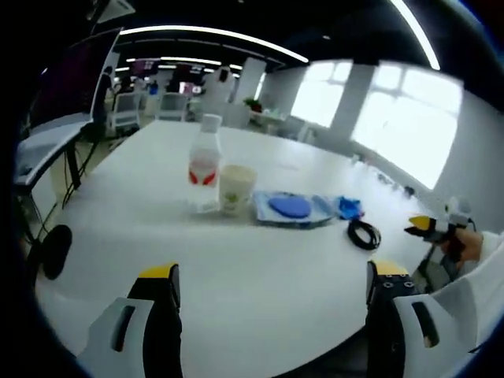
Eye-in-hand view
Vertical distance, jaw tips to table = 110 millimeters
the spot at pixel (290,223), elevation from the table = 0 millimeters
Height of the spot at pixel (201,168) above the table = 96 millimeters
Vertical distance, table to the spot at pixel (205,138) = 141 millimeters
